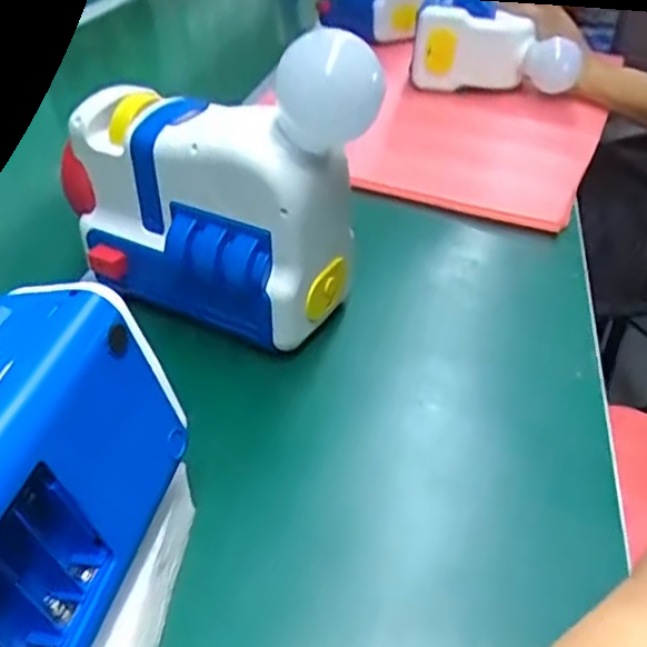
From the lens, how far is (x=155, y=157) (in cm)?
41.8

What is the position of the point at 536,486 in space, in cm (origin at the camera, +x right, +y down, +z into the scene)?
(14.6, 11.1, 45.8)

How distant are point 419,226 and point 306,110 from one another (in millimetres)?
245

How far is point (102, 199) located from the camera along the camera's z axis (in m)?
0.462

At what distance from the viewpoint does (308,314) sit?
0.445 metres

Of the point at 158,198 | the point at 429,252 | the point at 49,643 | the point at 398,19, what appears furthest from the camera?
the point at 398,19

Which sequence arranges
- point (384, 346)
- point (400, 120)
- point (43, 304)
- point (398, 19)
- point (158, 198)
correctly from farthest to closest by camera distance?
point (398, 19)
point (400, 120)
point (384, 346)
point (158, 198)
point (43, 304)

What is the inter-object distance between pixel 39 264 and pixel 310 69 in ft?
1.946

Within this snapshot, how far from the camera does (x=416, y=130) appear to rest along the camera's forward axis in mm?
796

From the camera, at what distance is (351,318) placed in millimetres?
496

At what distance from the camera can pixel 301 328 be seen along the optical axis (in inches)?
17.26

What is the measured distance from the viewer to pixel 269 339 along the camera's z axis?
0.437 m

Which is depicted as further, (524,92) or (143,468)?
(524,92)

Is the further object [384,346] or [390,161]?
[390,161]

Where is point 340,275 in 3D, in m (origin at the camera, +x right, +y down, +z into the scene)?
(0.012, -0.034, 0.465)

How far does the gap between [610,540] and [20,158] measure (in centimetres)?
73.2

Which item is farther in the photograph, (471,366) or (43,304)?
(471,366)

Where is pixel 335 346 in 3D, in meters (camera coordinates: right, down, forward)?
(0.009, 0.017, 0.492)

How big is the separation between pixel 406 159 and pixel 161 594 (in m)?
0.642

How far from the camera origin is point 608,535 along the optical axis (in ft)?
1.487

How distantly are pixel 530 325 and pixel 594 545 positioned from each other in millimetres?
158

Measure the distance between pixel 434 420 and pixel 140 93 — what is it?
29.8 cm

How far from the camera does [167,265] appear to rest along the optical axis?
446mm
